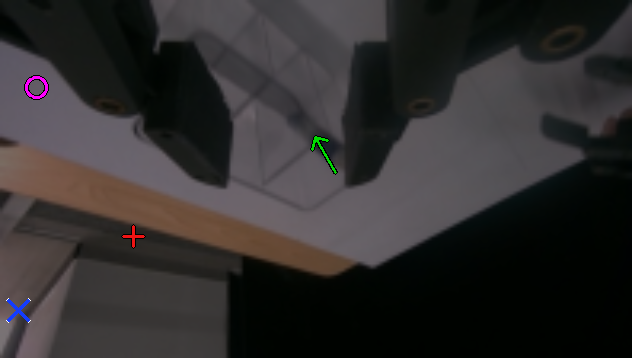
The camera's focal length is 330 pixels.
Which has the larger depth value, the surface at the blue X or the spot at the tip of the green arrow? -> the surface at the blue X
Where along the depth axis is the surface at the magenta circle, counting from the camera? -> 9.1 in
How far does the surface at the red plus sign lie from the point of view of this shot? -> 58.9 in
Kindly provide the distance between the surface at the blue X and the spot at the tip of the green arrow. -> 96.9 in
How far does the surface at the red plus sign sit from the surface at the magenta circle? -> 57.5 in
